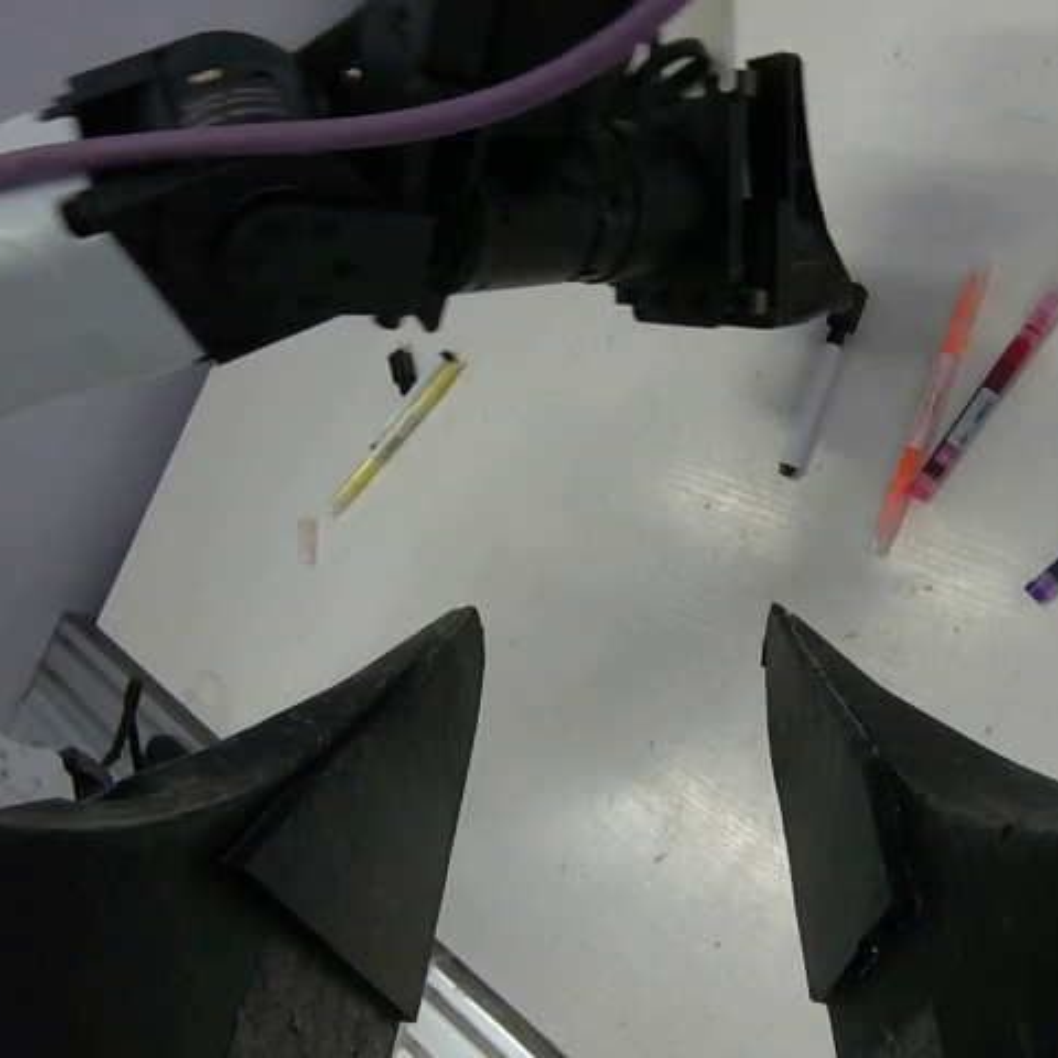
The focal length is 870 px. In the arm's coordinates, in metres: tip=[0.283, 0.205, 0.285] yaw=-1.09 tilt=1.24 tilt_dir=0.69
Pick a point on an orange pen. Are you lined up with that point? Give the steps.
Orange pen: at (968, 303)
Going straight down, the gripper lands at: (959, 733)
Error right in the image ≈ 0.025 m
Error up in the image ≈ 0.202 m
Image right, in the arm's axes = (cos(yaw), sin(yaw)) = (cos(-1.09), sin(-1.09)) = (0.462, -0.887)
Image up, in the arm's axes = (-sin(yaw), cos(yaw)) = (0.887, 0.462)
Move = error right × image right + error up × image up = 0.025 × (0.462, -0.887) + 0.202 × (0.887, 0.462) = (0.191, 0.071) m
New position = tip + move = (0.283, 0.205) + (0.191, 0.071) = (0.474, 0.276) m
Distance to move = √(0.191² + 0.071²) = 0.204 m
Lined up (within 0.02 m)? 0.204 ≥ 0.02, so no
